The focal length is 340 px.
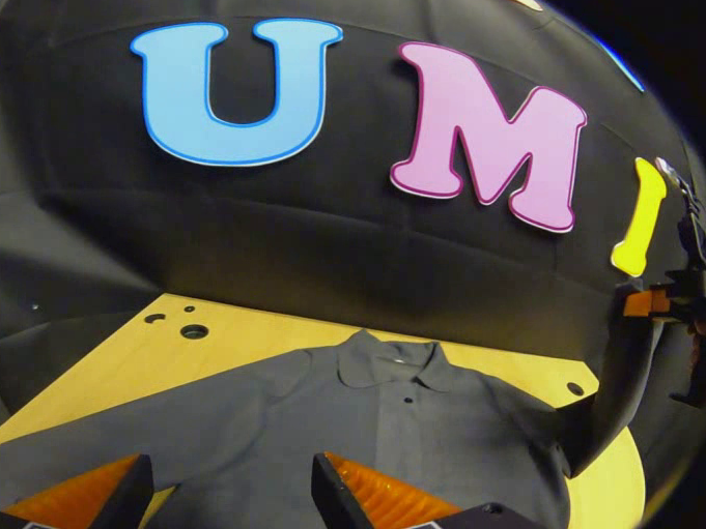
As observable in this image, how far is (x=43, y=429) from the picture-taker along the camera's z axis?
8.33 inches

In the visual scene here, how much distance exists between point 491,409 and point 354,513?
1.580ft

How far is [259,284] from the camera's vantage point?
618mm

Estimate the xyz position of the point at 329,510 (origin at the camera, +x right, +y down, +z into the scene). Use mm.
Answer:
(1, 114, 103)

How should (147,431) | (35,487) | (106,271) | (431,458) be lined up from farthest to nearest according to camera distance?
(106,271)
(431,458)
(147,431)
(35,487)

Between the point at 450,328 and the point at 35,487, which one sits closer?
the point at 35,487

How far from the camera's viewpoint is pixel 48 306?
1.594 feet

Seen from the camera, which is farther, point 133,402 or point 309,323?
point 309,323

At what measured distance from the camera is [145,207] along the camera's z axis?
0.511 meters

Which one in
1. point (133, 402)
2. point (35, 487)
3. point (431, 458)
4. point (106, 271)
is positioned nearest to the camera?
point (35, 487)

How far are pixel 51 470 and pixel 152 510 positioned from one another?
0.416ft

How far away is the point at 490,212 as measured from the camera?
526mm

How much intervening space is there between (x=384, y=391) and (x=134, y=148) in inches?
24.29

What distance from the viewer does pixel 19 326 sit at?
422mm

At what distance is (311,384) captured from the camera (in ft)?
1.512

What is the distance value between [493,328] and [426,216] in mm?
315

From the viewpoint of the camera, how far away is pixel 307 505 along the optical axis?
250mm

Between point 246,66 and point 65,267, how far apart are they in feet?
1.908

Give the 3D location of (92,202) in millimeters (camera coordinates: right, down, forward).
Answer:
(-482, -163, 490)

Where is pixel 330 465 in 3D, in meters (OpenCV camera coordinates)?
(-0.003, 0.103, 0.128)

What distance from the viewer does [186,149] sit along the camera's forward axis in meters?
0.454

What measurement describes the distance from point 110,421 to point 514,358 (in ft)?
2.542

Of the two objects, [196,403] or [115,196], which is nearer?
[196,403]
